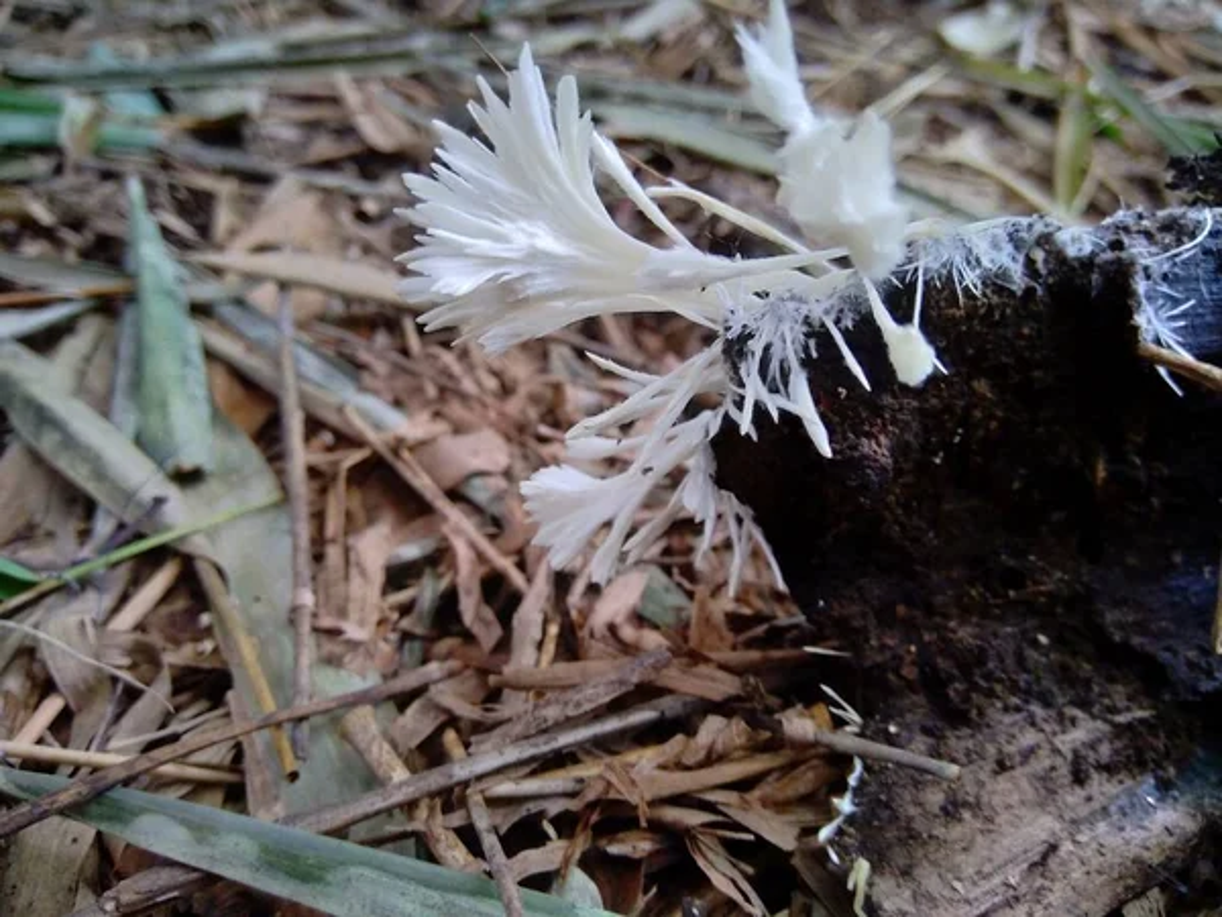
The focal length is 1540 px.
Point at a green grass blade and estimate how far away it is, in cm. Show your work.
Position in the image: (1147, 113)
Edge pixels: (1090, 68), (1204, 151)
Span in pixels = sqrt((1204 - 1090)**2 + (151 - 68)**2) = 141 px
Actual span ~ 3.3 cm
Depth = focal length * actual span / span in pixels = 1540 * 3.3 / 141 = 36.0 cm
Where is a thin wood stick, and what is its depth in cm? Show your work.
Position in the image: (300, 522)
Edge pixels: (288, 294), (308, 754)
Span in pixels = sqrt((308 - 288)**2 + (754 - 294)**2) = 460 px
Actual span ~ 8.5 cm
Depth = focal length * actual span / span in pixels = 1540 * 8.5 / 460 = 28.5 cm
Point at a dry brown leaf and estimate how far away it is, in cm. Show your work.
Position in the image: (310, 272)
Edge pixels: (194, 255), (396, 286)
Span in pixels = sqrt((396 - 194)**2 + (286 - 255)**2) = 204 px
Actual span ~ 4.5 cm
Depth = focal length * actual span / span in pixels = 1540 * 4.5 / 204 = 34.0 cm
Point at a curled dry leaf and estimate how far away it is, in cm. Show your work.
Position in the image: (473, 591)
Edge pixels: (451, 526), (491, 651)
Span in pixels = sqrt((491 - 451)**2 + (651 - 526)**2) = 131 px
Actual span ~ 2.3 cm
Depth = focal length * actual span / span in pixels = 1540 * 2.3 / 131 = 27.0 cm
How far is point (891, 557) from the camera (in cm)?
24.3
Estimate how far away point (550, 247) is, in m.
0.220
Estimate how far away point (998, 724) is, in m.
0.238
